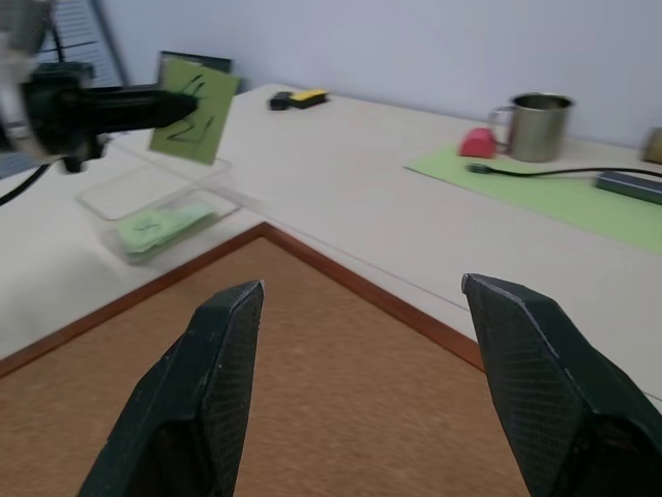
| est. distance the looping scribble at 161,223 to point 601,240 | 442 millimetres |
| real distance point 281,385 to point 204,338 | 207 millimetres |
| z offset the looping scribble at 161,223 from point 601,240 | 72 millimetres |
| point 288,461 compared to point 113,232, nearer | Point 288,461 |
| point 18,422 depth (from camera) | 259 millimetres |
